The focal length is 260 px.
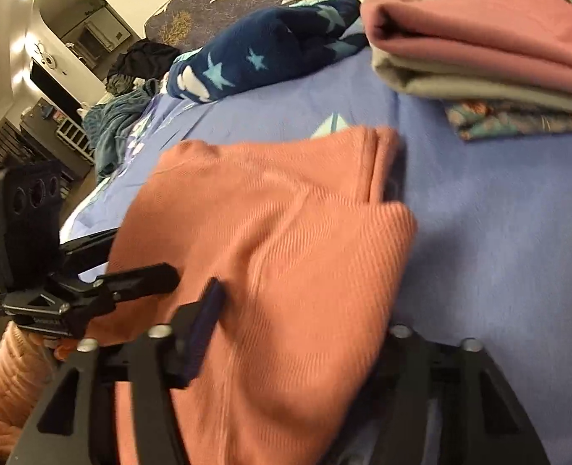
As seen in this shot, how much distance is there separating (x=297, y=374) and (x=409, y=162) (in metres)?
0.116

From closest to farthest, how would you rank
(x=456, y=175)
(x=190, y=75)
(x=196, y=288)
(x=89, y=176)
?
(x=456, y=175) → (x=196, y=288) → (x=190, y=75) → (x=89, y=176)

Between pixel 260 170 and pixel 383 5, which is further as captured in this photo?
pixel 260 170

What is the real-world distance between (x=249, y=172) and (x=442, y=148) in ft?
0.370

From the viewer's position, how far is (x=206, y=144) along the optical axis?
182 millimetres

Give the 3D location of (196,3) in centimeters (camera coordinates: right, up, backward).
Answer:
(-42.5, 108.8, -81.4)

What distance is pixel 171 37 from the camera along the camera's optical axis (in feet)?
3.174

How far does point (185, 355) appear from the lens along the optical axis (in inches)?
2.80

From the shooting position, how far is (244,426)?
0.082 meters

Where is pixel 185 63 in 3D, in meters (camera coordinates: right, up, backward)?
(-0.168, 0.281, -0.342)

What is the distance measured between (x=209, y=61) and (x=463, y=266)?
34.4 centimetres

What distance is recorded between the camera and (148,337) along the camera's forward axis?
0.074 metres

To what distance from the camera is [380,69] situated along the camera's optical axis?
4.07 inches

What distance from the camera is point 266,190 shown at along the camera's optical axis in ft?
0.453

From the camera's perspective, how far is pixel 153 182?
0.548 feet

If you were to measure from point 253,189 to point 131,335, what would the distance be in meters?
0.129

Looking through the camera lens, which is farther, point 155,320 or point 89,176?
point 89,176

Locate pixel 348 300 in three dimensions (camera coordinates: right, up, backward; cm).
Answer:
(2.2, -2.4, -8.7)

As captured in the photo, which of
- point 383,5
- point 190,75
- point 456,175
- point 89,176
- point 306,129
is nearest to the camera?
point 383,5

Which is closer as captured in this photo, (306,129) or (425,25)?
(425,25)

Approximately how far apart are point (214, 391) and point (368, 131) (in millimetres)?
145

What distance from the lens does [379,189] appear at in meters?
0.113

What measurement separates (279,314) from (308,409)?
41 mm
